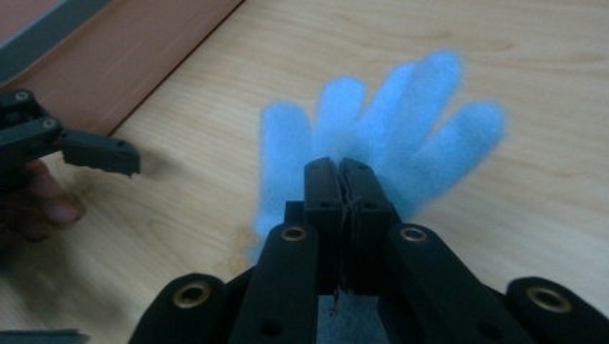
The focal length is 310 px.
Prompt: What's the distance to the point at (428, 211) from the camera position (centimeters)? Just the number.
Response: 17

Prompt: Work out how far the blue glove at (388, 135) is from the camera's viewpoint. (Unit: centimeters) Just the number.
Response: 18

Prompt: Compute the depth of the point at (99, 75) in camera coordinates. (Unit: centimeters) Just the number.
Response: 22

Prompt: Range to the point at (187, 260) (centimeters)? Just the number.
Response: 18

